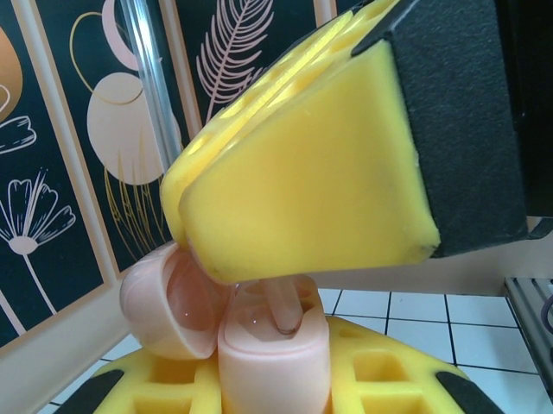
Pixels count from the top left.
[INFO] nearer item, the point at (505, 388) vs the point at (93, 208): The point at (505, 388).
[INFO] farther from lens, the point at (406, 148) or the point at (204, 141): The point at (204, 141).
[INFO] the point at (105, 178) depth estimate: 28 inches.
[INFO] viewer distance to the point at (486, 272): 27 inches.
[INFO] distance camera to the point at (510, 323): 22 inches.
